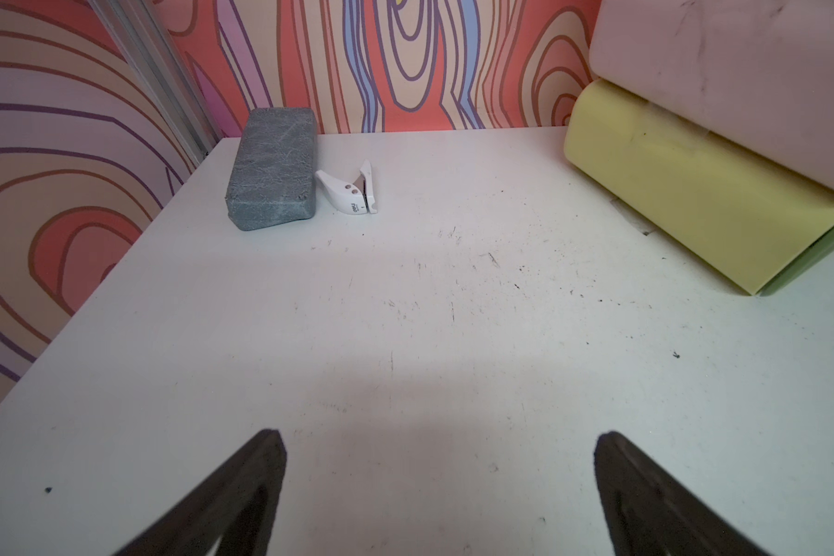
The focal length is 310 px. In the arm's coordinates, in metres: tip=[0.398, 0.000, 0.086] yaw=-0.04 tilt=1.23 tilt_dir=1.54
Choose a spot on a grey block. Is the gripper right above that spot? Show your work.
Grey block: at (270, 195)
Spot straight below the gripper: (449, 500)
Offset right in the picture ≈ -0.148 m
Offset up in the picture ≈ 0.193 m
Picture right, in the arm's axes = (cos(yaw), sin(yaw)) = (cos(-0.04), sin(-0.04)) = (0.999, -0.040)
Picture up, in the arm's axes = (-sin(yaw), cos(yaw)) = (0.040, 0.999)
Move = offset right × picture right + offset up × picture up = -0.148 × (0.999, -0.040) + 0.193 × (0.040, 0.999) = (-0.140, 0.199) m
New position = tip + move = (0.398, 0.000) + (-0.140, 0.199) = (0.258, 0.199) m
Distance to move = √((-0.140)² + 0.199²) = 0.243 m
Lined up (within 0.02 m)? 0.243 ≥ 0.02, so no
